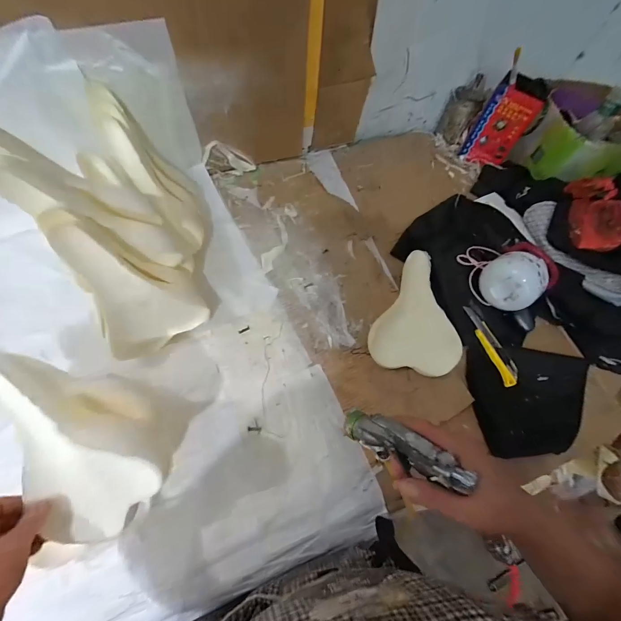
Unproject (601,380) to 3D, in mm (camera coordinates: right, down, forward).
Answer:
(600, 144, 668)

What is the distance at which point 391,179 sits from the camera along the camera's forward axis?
2.681ft

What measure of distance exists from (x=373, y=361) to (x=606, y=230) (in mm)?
568

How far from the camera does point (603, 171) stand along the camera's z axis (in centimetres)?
78.3

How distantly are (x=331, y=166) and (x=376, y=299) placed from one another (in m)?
0.381

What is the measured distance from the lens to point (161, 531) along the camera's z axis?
0.484 metres

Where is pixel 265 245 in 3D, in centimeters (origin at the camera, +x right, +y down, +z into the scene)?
(-10.0, -14.3, 71.6)

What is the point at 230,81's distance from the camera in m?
0.616

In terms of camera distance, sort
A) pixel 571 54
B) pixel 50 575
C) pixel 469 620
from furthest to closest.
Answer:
pixel 571 54 → pixel 50 575 → pixel 469 620

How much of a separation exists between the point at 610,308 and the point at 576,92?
51.8cm

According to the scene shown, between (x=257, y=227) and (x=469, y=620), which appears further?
(x=257, y=227)

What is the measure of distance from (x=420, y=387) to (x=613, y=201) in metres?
0.550

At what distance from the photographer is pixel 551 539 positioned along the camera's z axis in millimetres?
275

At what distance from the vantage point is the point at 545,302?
68.3cm

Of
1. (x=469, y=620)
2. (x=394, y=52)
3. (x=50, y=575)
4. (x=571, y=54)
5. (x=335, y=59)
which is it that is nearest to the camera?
(x=469, y=620)

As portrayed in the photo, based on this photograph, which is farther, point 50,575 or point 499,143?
point 499,143

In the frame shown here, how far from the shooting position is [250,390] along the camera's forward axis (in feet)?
1.925

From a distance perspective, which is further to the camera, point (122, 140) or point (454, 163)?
point (454, 163)

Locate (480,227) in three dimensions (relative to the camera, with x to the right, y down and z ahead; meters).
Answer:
(0.392, -0.191, 0.748)

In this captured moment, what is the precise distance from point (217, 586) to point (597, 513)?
152.6cm

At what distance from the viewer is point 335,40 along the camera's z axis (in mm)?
673

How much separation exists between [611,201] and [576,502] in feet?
4.349

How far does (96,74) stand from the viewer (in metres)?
0.544
